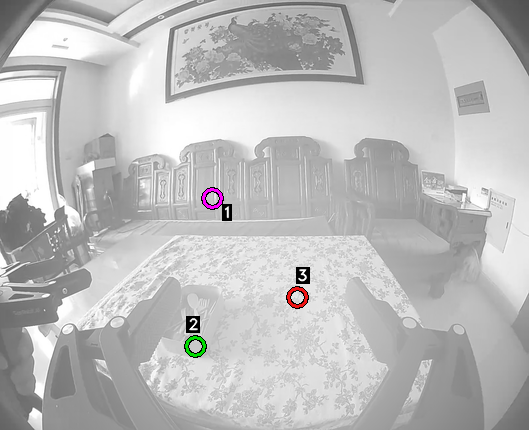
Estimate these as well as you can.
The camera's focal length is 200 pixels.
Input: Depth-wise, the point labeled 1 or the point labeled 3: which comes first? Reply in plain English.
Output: Of the two, the point labeled 1 and the point labeled 3, the one nearest the camera is the point labeled 3.
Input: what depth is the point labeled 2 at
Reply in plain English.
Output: The point labeled 2 appears at a camera distance of 34.8 cm.
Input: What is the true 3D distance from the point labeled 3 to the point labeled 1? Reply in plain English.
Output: The vector from the point labeled 3 to the point labeled 1 has a length of 132.6 cm.
